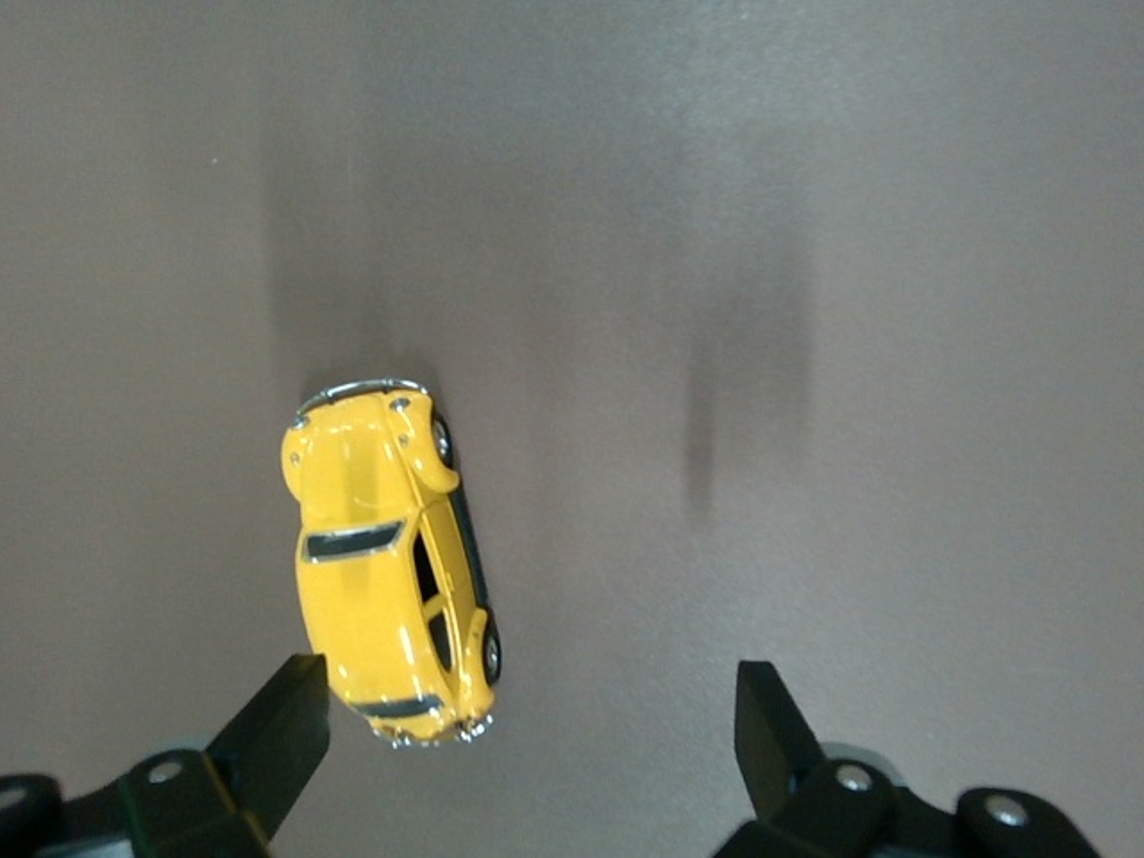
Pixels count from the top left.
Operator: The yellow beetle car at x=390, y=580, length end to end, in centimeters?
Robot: 11.1 centimeters
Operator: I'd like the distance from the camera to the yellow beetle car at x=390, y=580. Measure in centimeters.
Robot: 18.3 centimeters
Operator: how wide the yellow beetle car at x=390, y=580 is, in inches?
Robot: 2.0 inches
